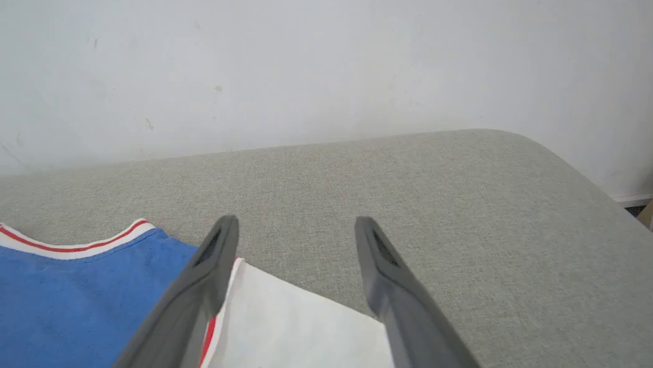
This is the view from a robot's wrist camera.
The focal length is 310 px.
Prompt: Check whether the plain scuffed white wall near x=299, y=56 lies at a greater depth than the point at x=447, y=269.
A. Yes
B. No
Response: A

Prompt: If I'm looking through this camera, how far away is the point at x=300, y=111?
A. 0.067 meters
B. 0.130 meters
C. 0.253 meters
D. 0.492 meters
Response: D

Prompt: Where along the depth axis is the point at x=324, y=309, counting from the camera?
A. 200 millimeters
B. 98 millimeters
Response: A

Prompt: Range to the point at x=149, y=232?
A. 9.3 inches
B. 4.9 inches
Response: A

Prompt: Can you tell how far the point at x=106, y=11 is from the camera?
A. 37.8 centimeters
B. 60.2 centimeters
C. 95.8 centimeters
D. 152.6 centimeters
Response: A

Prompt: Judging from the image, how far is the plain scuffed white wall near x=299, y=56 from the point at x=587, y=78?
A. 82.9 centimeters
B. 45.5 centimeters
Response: B

